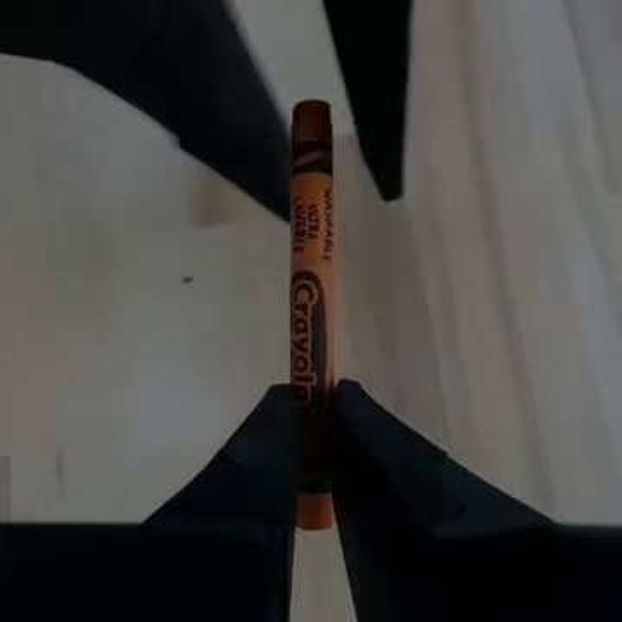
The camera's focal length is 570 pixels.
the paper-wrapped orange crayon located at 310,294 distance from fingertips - 2.3cm
